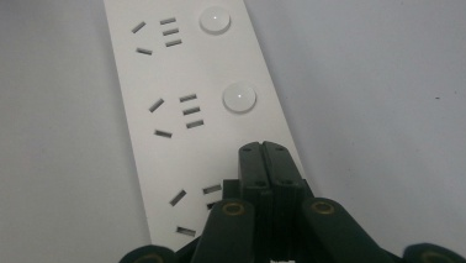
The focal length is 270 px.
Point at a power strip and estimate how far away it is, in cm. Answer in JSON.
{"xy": [204, 109], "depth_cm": 12.0}
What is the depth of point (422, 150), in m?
0.148
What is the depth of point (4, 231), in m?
0.135
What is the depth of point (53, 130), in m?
0.149
